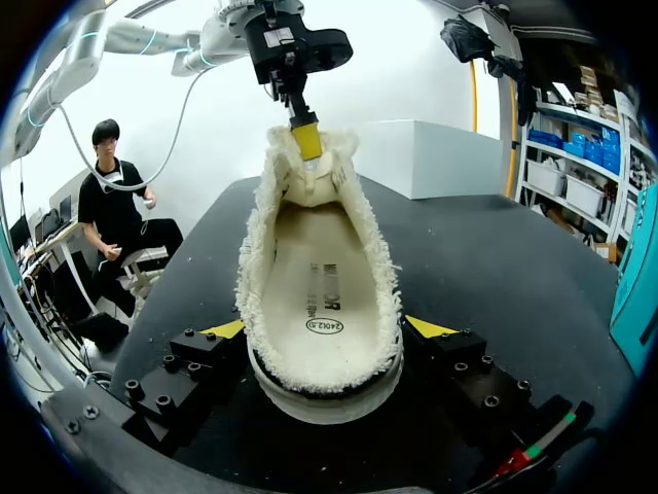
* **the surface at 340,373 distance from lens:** 6.6 cm.
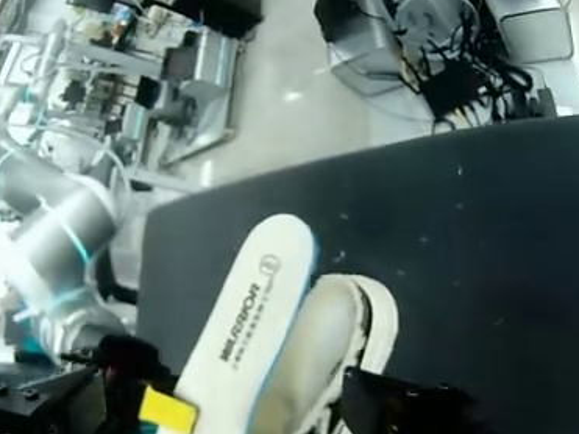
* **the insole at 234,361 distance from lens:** 17.6 cm.
